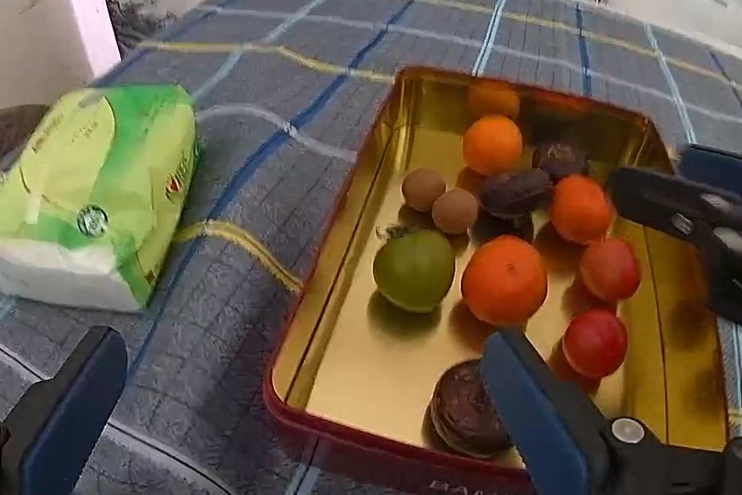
Which would use up less space in a suitcase: the green tissue pack or the green tomato at (414, 270)?
Answer: the green tomato
If the robot clears objects from right to left in the image, which does it pick first, the green tomato at (414, 270) or the green tissue pack?
Answer: the green tomato
After turning the image 90 degrees clockwise, is the green tissue pack above or below the green tomato at (414, 270)?
Answer: above
Should the robot plan a wider path for the green tissue pack than for the green tomato at (414, 270)?
Answer: yes
